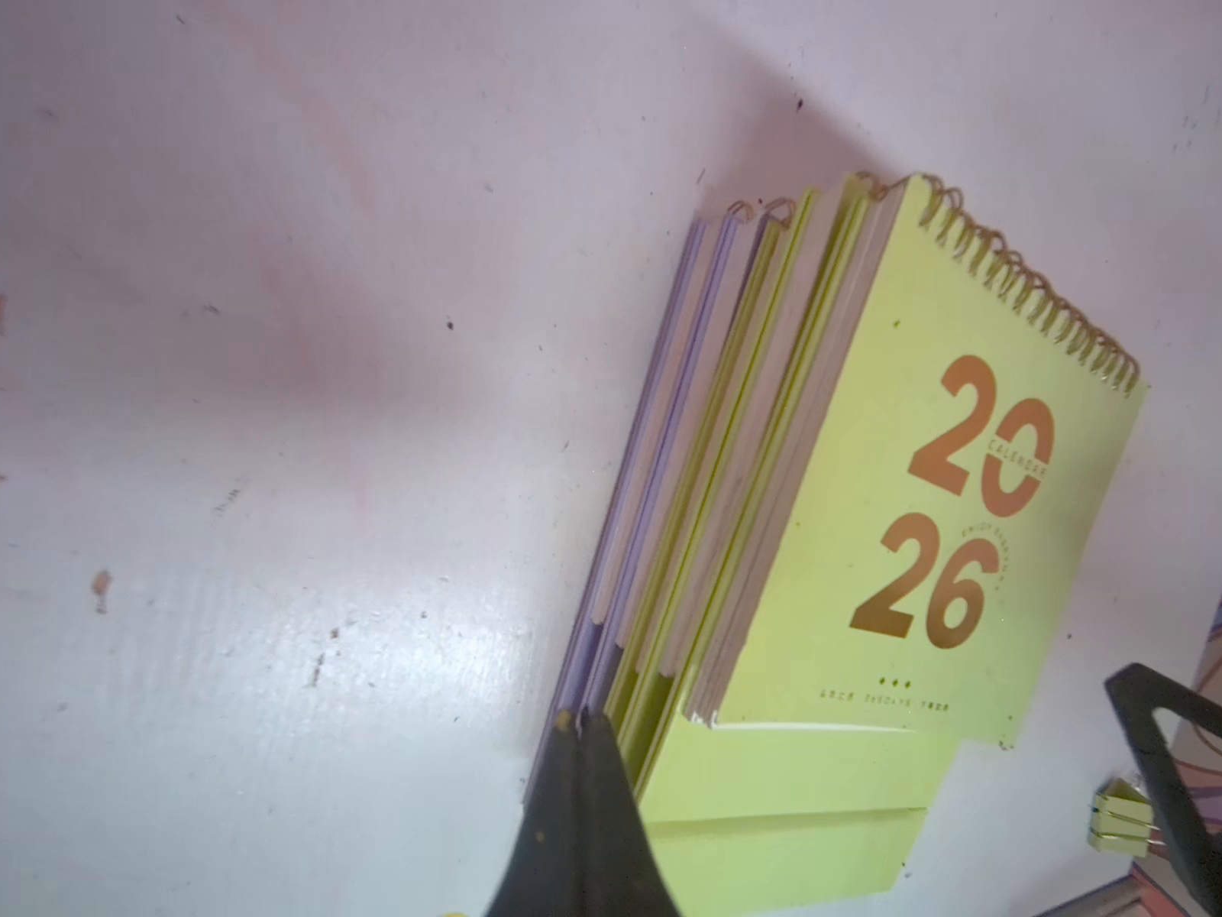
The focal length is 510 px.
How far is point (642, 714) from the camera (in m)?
0.154
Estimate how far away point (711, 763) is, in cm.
15.2
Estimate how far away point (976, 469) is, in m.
0.157
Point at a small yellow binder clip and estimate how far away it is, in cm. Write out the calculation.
Location: (1119, 820)
Opposite edges: (1117, 852), (1129, 782)
Span in pixels = sqrt((1129 - 1117)**2 + (852 - 782)**2) = 71 px
True span ~ 5.6 cm
Depth = focal length * true span / span in pixels = 510 * 5.6 / 71 = 40.2 cm
